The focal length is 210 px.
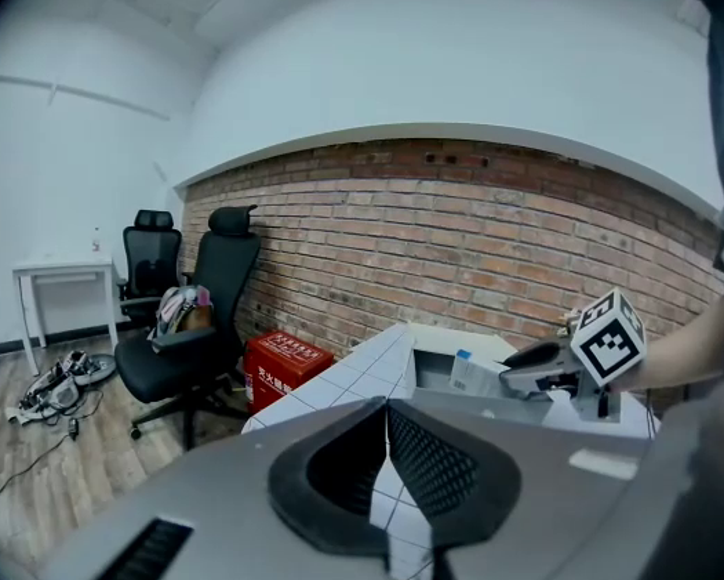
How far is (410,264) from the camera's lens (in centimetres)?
73.0

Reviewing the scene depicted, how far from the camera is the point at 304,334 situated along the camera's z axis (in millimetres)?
989

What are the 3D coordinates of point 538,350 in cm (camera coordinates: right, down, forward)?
(26.9, 9.2, 24.9)

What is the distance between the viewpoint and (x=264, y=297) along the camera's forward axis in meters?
1.109

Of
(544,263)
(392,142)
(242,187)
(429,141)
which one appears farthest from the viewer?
(242,187)

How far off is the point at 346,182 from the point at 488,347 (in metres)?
0.801

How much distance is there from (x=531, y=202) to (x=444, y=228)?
0.309 m

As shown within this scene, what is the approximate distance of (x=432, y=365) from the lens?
0.387m

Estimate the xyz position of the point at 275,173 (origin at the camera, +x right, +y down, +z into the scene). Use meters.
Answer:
(-0.485, -0.642, 1.034)

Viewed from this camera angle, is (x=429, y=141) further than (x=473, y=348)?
Yes

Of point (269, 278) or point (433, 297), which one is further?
point (269, 278)

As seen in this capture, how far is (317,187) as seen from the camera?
90.1 cm

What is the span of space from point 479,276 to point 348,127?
0.708 meters

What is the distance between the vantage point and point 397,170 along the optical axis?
72.9 cm

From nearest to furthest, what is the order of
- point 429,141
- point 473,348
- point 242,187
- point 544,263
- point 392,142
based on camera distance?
point 473,348 < point 544,263 < point 429,141 < point 392,142 < point 242,187

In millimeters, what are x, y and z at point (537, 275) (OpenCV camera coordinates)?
(557, -50, 537)

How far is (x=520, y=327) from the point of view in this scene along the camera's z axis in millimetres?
568

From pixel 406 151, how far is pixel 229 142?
3.621 feet

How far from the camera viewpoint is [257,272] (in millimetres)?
1125

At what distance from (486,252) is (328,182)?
2.325 ft

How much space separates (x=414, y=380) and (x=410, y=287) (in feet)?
1.588

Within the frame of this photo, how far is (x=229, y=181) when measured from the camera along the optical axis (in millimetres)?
1256

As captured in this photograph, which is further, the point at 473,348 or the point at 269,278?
the point at 269,278
